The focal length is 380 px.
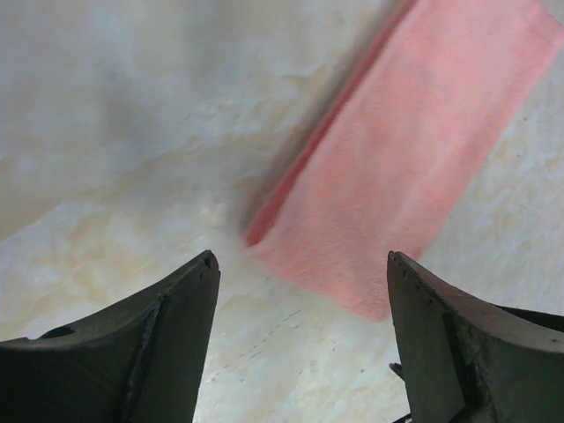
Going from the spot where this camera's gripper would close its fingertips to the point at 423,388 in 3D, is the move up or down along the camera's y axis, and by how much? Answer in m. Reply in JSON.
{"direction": "down", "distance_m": 0.030}

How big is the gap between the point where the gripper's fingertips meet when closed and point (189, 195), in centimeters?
6.9

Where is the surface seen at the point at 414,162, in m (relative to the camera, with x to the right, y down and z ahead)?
(0.090, -0.033, 0.252)

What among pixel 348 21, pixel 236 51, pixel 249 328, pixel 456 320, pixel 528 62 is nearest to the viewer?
pixel 456 320

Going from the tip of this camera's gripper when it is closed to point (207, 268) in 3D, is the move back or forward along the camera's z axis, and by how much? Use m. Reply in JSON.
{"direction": "back", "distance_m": 0.018}

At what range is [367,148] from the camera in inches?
9.15

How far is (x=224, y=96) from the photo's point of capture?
0.178 m

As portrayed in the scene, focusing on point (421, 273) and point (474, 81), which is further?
point (474, 81)

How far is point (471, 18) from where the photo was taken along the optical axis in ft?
0.808

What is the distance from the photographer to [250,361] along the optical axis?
241 millimetres

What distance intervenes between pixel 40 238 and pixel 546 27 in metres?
0.364

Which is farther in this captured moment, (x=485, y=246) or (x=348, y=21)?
(x=485, y=246)

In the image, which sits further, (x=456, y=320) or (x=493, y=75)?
(x=493, y=75)

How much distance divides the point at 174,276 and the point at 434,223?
22.3 centimetres

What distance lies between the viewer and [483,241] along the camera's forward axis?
35.0 cm

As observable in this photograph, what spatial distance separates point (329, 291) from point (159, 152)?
0.142 m

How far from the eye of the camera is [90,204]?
0.538 ft

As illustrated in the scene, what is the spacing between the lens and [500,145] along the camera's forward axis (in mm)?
314

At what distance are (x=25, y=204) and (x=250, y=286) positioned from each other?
4.61 inches

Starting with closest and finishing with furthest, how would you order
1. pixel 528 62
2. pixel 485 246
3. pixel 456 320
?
pixel 456 320
pixel 528 62
pixel 485 246

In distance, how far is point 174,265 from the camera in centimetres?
19.3

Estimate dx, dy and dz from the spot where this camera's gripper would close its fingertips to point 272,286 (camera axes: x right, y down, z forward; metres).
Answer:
(-0.013, 0.026, 0.082)

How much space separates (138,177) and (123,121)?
0.97 inches

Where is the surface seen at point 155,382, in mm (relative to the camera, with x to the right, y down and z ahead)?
(-29, 39, 87)

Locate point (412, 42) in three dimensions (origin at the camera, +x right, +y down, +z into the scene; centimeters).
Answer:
(8.0, -10.3, 22.7)

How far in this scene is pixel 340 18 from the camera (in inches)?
7.77

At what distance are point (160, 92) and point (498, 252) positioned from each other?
0.356 m
